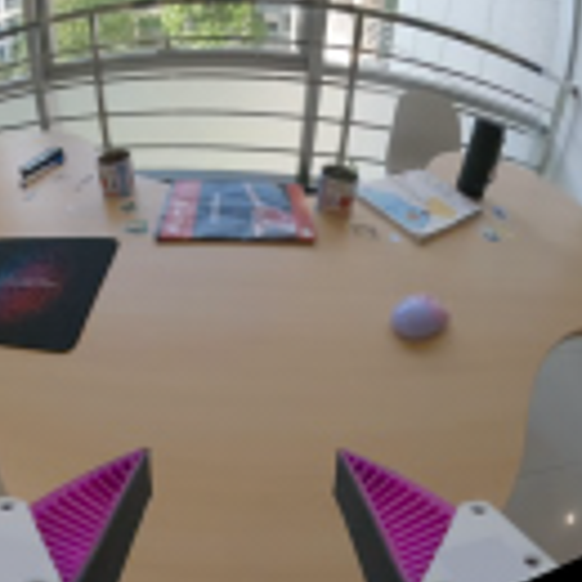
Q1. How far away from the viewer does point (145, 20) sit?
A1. Approximately 1.500 metres.

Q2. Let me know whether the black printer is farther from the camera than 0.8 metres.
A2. I can't answer that: there isn't a black printer in the photo.

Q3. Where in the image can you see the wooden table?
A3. (235, 396)

